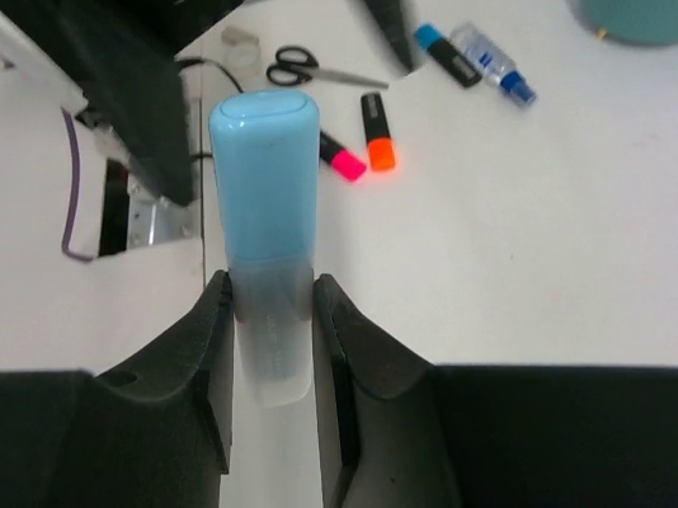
Tell which is farther away: the orange-and-black marker @ (375, 123) or the light-blue cap @ (265, 132). -> the orange-and-black marker
Not the length, the width: how wide is the light-blue cap @ (265, 132)? Roughly is fine. -> 1 inch
Quick one: depth of the pink-and-black marker @ (335, 155)? Roughly is fine. -> 22 inches
